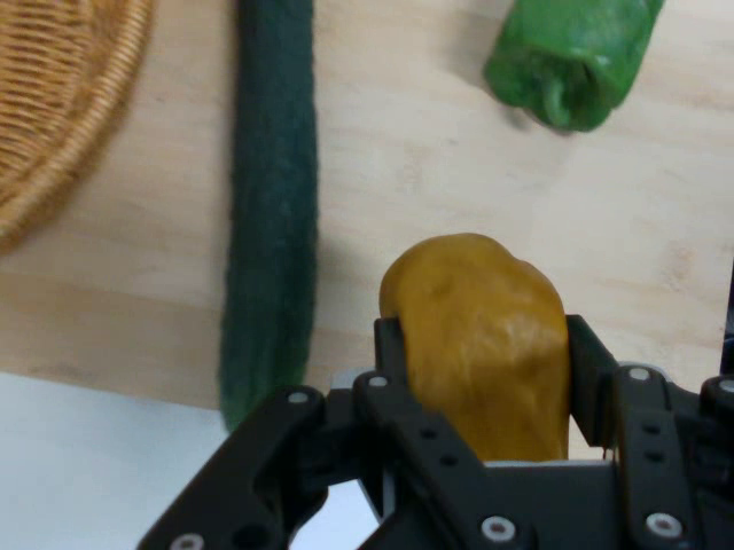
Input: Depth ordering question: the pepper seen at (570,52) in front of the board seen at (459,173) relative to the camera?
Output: Yes
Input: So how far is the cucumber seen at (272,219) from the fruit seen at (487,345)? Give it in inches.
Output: I'd say 6 inches.
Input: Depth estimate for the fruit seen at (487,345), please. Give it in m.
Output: Approximately 0.17 metres.
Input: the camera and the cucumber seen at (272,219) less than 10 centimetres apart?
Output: No
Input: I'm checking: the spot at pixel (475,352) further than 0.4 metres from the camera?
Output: No
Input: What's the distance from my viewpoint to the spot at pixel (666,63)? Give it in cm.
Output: Close to 35 centimetres.
